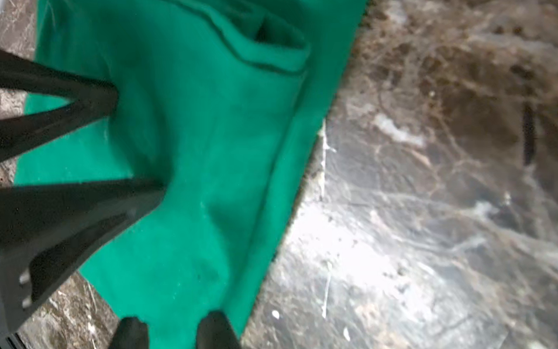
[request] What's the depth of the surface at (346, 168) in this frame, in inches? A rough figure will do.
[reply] 6 inches
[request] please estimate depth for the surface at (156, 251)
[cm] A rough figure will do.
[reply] 20 centimeters
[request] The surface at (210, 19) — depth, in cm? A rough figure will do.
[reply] 14 centimeters
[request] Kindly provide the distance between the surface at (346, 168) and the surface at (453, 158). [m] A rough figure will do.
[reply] 0.03 meters
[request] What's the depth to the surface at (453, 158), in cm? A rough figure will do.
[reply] 14 centimeters
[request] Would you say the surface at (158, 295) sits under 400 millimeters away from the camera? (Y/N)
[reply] Y
